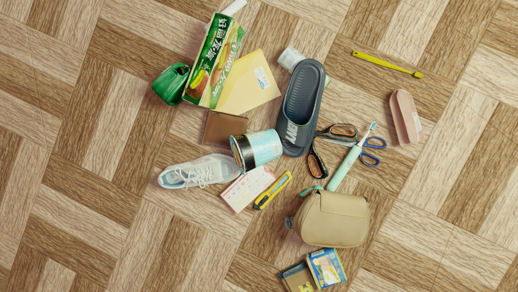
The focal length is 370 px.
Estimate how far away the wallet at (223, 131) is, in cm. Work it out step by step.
Edge pixels: (205, 124), (246, 132)
Actual size across the view ≈ 11.8 cm
Apparent size = sqrt((246 - 205)^2 + (132 - 124)^2) = 42 px
Depth = focal length * actual size / apparent size = 370 * 11.8 / 42 = 104.0 cm
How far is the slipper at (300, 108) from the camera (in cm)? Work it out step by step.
Edge pixels: (309, 58), (289, 156)
Actual size across the view ≈ 25.7 cm
Apparent size = sqrt((309 - 289)^2 + (156 - 58)^2) = 100 px
Depth = focal length * actual size / apparent size = 370 * 25.7 / 100 = 95.1 cm
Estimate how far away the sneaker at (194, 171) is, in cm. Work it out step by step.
Edge pixels: (157, 182), (237, 163)
Actual size across the view ≈ 23.1 cm
Apparent size = sqrt((237 - 157)^2 + (182 - 163)^2) = 82 px
Depth = focal length * actual size / apparent size = 370 * 23.1 / 82 = 104.2 cm
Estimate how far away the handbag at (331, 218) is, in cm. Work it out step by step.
Edge pixels: (292, 220), (369, 219)
Actual size across the view ≈ 20.3 cm
Apparent size = sqrt((369 - 292)^2 + (220 - 219)^2) = 77 px
Depth = focal length * actual size / apparent size = 370 * 20.3 / 77 = 97.5 cm
